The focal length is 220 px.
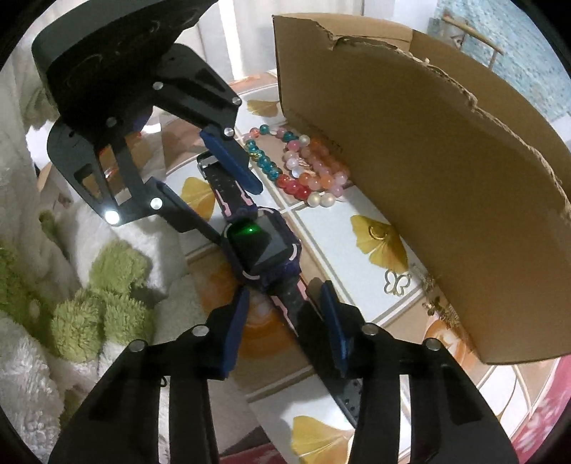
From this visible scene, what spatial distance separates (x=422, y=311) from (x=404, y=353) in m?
0.069

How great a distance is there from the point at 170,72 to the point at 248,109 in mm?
132

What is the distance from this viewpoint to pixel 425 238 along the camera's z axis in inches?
4.82

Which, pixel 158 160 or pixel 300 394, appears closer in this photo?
pixel 300 394

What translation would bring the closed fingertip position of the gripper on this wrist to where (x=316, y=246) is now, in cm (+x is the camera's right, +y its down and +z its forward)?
(2.0, -3.0, 1.3)

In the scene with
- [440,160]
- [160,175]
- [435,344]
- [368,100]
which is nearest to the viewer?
[435,344]

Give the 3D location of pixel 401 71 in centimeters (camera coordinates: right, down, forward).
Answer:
(5.7, -8.0, 7.2)

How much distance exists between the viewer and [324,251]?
0.140 m

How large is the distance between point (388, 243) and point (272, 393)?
122 mm

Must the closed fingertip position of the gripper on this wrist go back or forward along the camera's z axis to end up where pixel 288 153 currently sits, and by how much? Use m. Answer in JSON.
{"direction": "forward", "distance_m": 0.048}

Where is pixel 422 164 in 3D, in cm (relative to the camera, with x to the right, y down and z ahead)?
(7.6, -3.9, 9.7)

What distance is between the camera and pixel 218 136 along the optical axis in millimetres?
128

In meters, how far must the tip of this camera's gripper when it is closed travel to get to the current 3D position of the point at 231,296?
0.033

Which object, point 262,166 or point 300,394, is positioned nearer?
point 300,394

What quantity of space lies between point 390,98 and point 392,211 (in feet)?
0.257

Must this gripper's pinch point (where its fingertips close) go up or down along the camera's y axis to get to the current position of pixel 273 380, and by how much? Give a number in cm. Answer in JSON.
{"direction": "down", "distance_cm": 4.5}

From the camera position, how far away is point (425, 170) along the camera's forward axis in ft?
0.321

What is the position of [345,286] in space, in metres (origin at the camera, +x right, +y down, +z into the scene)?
(0.038, 0.031, 0.129)

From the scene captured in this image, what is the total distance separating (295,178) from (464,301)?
0.508 feet

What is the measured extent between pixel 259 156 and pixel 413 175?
124 millimetres

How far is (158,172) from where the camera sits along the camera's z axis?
185 millimetres

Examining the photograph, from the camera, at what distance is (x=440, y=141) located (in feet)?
0.255

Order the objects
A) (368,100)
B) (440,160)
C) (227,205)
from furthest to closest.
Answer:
(227,205), (368,100), (440,160)

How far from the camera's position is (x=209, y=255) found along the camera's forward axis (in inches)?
5.65

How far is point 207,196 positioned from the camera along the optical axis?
0.166 m

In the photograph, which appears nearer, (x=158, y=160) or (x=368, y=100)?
(x=368, y=100)

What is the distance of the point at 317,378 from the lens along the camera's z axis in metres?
0.105
